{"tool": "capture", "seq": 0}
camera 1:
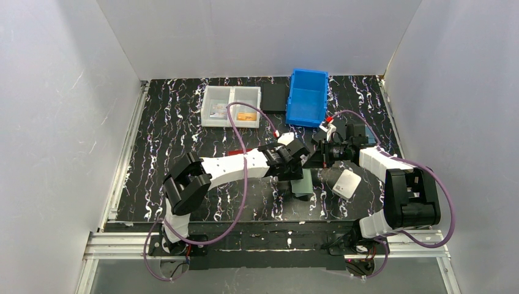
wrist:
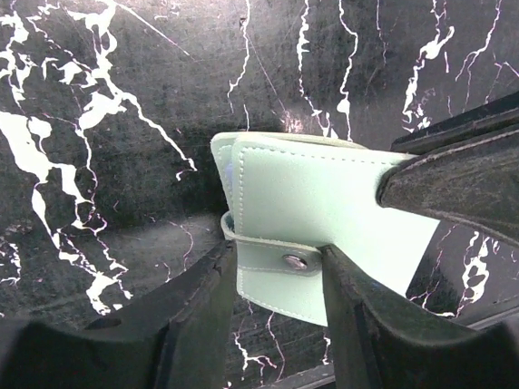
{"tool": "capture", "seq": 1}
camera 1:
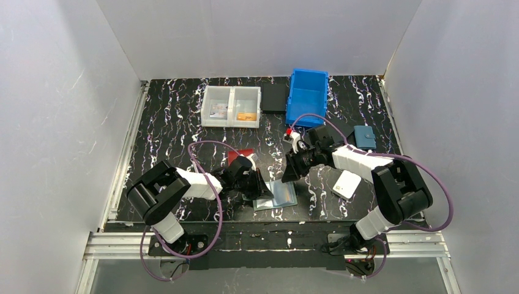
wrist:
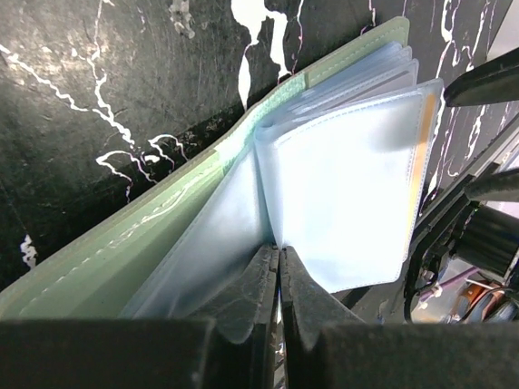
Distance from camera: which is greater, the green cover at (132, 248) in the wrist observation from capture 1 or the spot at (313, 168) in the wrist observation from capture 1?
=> spot at (313, 168) in the wrist observation from capture 1
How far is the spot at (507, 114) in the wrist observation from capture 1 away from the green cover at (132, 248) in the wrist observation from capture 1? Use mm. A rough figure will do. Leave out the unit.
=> 420
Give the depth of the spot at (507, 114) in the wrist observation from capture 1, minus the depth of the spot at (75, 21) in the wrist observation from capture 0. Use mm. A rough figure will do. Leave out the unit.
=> 237
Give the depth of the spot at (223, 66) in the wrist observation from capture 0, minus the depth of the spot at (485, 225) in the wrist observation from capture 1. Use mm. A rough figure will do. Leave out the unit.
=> -197
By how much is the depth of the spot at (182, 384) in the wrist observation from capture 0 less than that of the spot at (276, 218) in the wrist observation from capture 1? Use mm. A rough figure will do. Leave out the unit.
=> 56
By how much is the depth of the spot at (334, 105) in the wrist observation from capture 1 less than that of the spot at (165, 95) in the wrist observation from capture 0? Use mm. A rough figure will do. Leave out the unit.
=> 54
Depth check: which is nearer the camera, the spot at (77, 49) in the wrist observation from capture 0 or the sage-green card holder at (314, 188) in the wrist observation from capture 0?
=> sage-green card holder at (314, 188) in the wrist observation from capture 0
